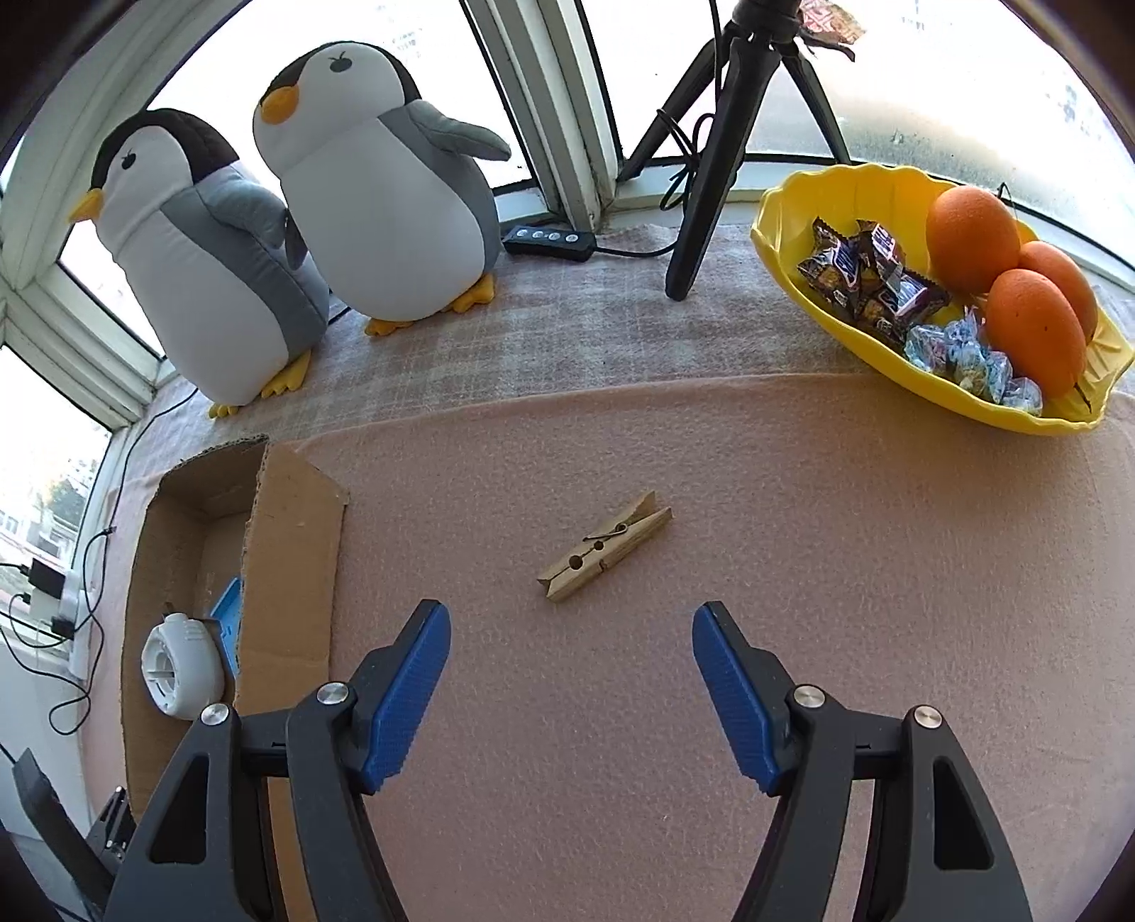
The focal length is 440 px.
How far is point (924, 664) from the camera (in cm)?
12.4
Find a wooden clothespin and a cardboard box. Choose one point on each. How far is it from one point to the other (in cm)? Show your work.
Wooden clothespin: at (636, 523), depth ~ 17.1 cm
Cardboard box: at (269, 516), depth ~ 16.4 cm
Gap across the image ~ 16.2 cm
Depth gap = 17.1 - 16.4 = 0.7 cm
Straight-line distance = sqrt(gap across the image**2 + depth gap**2) = sqrt(16.2**2 + 0.7**2) = 16.2 cm
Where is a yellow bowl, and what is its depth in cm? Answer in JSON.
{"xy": [829, 196], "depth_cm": 19.1}
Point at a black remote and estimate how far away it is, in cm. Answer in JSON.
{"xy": [533, 241], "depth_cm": 27.3}
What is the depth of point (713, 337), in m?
0.215
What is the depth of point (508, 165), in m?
0.276
